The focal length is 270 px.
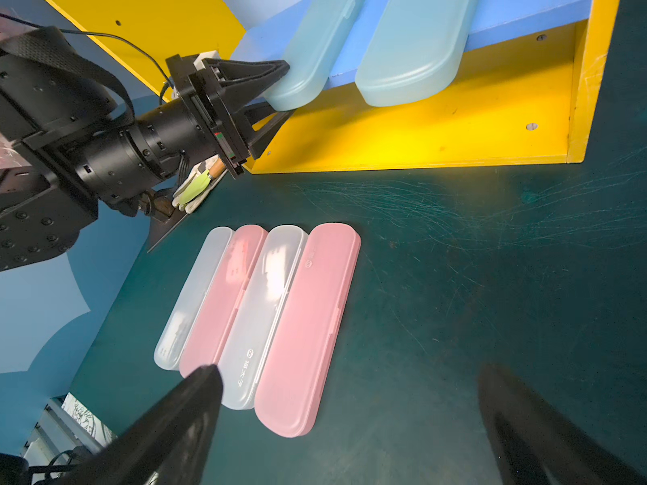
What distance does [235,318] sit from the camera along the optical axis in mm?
388

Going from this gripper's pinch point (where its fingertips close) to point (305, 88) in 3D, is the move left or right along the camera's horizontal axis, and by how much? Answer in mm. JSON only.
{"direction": "left", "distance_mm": 24}

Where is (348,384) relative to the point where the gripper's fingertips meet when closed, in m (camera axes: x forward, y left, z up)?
(0.183, -0.019, -0.087)

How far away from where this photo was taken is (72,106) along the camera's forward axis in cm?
23.1

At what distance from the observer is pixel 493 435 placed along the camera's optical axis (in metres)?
0.088

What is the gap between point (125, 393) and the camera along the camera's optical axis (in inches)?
19.18

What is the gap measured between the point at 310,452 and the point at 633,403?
25.6cm

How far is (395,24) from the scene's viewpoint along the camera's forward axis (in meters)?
0.208

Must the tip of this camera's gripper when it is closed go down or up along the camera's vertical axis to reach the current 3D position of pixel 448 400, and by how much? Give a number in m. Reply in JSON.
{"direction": "down", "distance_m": 0.077}

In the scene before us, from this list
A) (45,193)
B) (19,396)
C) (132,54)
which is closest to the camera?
(45,193)

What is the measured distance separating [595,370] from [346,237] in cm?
24.3

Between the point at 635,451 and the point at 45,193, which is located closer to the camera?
the point at 635,451

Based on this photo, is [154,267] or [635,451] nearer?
[635,451]

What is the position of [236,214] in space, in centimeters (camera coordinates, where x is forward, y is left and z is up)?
(53.1, 16.4, 5.3)

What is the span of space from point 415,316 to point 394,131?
0.244 meters

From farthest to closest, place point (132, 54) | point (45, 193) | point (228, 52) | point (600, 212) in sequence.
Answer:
point (228, 52), point (132, 54), point (45, 193), point (600, 212)

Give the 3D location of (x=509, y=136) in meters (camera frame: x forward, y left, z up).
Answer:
(0.276, -0.202, 0.108)

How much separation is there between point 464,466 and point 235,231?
0.438 metres

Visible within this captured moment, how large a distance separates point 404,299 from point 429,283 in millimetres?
29

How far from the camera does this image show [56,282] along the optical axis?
622 mm

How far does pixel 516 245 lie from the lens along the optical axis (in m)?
0.241

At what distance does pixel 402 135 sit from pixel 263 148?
191mm

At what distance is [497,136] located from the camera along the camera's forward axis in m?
0.283

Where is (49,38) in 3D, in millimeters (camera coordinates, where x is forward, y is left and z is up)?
(208, 202, 141)

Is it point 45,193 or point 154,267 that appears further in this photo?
point 154,267

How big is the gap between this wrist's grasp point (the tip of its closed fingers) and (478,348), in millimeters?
185

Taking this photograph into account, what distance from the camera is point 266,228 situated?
1.508 ft
